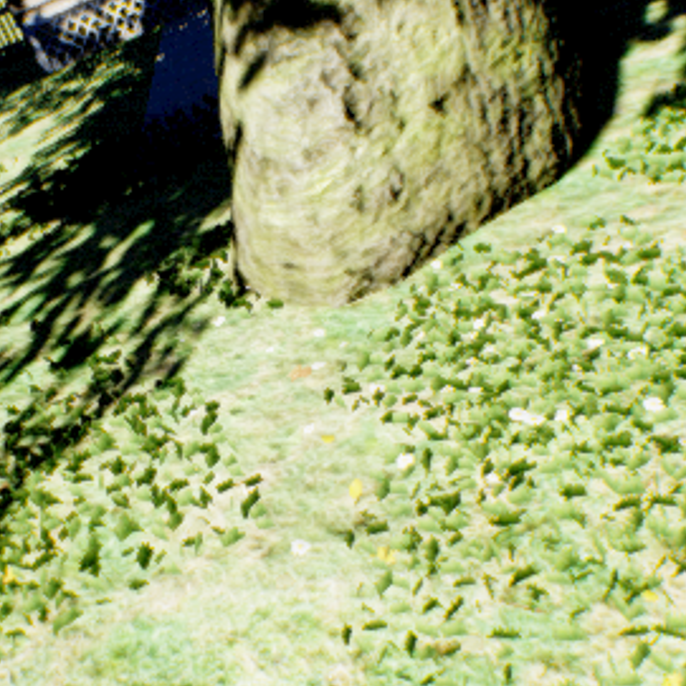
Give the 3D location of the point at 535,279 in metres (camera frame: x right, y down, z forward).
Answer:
(1.03, -0.35, 4.74)

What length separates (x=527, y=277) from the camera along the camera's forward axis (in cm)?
479

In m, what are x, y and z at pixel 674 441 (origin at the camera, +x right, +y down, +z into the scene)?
(1.29, 0.40, 3.47)

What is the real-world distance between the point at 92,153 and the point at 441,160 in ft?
20.2

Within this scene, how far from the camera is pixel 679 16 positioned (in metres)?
7.24

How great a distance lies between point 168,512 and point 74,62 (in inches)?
563

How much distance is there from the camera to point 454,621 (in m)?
3.08

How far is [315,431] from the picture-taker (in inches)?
166

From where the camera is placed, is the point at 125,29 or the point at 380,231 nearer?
the point at 380,231

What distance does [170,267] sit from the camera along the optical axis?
642 cm

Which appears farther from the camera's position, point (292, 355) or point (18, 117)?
point (18, 117)

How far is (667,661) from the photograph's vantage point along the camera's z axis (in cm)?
271

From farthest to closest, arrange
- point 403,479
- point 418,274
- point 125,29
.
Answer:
point 125,29 > point 418,274 > point 403,479

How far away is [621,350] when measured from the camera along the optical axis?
4.02 metres

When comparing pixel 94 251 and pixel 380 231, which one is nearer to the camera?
pixel 380 231

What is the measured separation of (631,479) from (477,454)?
2.09ft

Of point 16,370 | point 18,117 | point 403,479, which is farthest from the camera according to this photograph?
point 18,117

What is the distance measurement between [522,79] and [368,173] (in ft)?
3.85

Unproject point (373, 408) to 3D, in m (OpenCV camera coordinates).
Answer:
(0.13, 0.34, 4.23)

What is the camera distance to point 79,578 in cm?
381

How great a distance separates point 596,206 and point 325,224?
165 centimetres

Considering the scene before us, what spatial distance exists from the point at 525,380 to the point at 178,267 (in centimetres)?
322

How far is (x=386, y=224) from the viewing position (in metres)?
4.94
